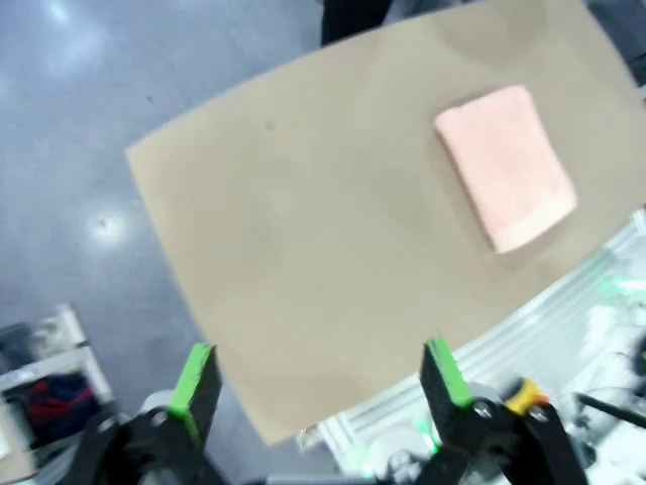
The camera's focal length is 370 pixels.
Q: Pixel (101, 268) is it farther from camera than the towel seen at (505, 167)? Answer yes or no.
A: yes
